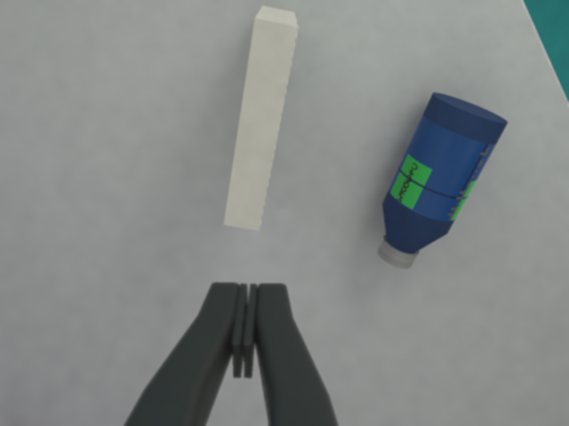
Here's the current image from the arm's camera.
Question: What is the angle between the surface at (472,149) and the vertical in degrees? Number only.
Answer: 83

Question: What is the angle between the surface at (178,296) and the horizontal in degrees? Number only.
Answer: 0

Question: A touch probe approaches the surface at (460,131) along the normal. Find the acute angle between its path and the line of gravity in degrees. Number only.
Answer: 21

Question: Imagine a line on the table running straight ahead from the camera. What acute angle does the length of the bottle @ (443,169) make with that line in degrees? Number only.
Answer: 18

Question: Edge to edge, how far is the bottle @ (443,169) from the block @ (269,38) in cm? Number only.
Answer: 9.1

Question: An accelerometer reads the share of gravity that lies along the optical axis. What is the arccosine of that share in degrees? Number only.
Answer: 27

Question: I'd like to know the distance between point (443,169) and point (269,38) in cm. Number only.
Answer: 15.0

